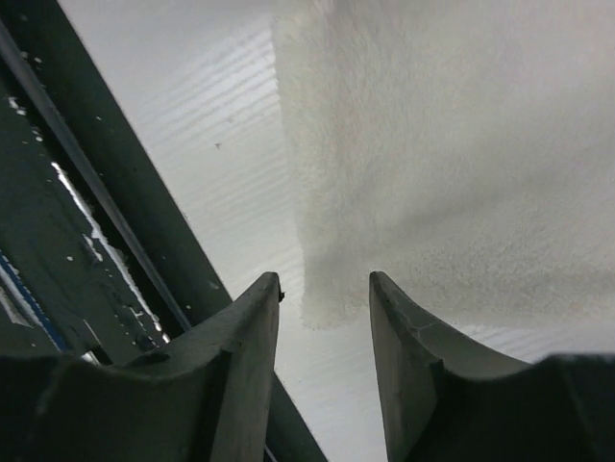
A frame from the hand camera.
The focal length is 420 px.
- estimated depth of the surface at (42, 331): 9 inches
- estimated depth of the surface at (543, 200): 6 inches
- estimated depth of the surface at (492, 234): 7 inches
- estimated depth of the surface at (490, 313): 7 inches
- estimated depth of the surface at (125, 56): 7 inches
